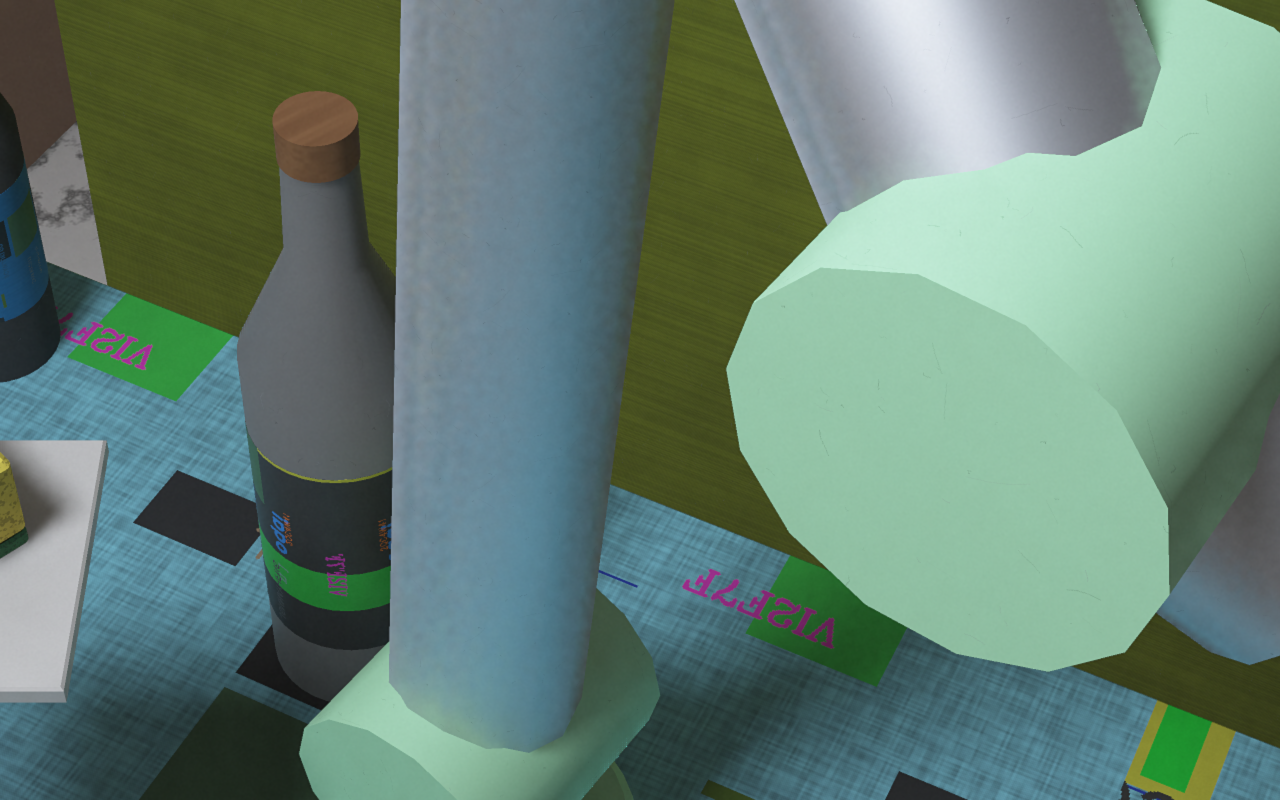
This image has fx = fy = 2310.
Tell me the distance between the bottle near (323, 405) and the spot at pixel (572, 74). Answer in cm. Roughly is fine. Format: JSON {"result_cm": 31}
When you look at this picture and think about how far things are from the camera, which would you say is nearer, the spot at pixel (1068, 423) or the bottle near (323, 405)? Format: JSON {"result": "spot at pixel (1068, 423)"}
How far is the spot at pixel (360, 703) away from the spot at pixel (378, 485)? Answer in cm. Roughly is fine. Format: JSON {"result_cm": 10}
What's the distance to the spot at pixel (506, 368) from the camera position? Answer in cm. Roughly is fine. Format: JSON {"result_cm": 67}
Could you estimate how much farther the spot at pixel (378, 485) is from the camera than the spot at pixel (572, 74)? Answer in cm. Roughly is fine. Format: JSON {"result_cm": 32}
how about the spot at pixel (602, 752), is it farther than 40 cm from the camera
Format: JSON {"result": true}
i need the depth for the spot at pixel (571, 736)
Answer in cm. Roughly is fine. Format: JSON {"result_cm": 85}
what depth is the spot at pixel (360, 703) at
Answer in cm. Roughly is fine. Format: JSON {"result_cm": 84}
